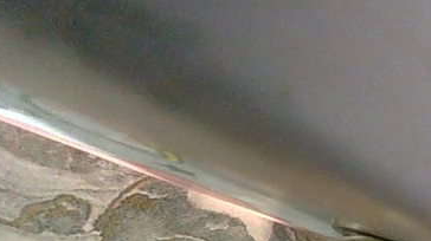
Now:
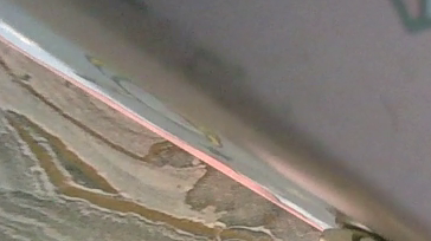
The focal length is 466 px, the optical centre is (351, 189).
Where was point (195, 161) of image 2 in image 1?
[88, 226]
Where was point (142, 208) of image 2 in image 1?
out of view
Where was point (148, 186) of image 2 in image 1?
out of view
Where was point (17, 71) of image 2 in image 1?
out of view
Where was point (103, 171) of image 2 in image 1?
out of view
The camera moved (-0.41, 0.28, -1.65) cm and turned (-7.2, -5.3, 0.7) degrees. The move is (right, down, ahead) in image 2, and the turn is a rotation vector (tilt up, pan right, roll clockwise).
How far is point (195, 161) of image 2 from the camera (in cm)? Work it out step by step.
Same point in image 1: (88, 226)
Lens distortion: small
Without the rotation = (88, 226) rotated by (7.2, 5.3, -0.7) degrees = (143, 170)
Disparity in x = 143 - 195 = -52 px
Pixels from centre = 143 - 351 = -208 px
Depth = (focal length × move right - pixels from centre × move ahead) / disparity = (466 × (-0.41) - (-208) × (-1.65)) / (-52) = (-191.06 - 343.2) / (-52) = -534.26 / (-52) = 10.3 cm
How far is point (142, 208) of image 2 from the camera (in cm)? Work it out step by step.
Same point in image 1: out of view, so can't triangulate
Estimated depth ≈ 9.3 cm
